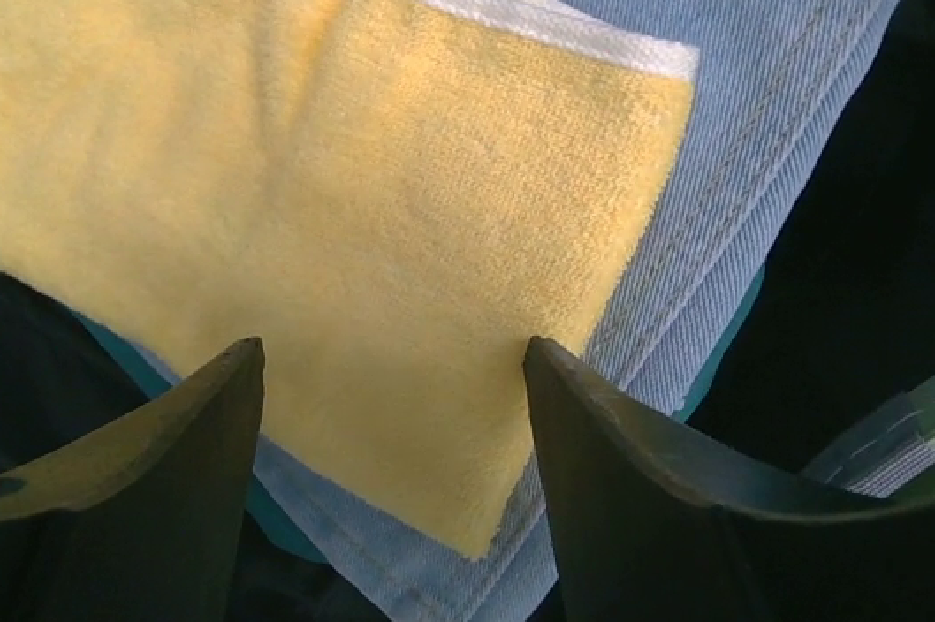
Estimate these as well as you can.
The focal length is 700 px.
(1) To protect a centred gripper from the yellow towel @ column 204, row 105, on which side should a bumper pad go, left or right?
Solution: left
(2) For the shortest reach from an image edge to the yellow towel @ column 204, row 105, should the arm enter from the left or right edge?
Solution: left
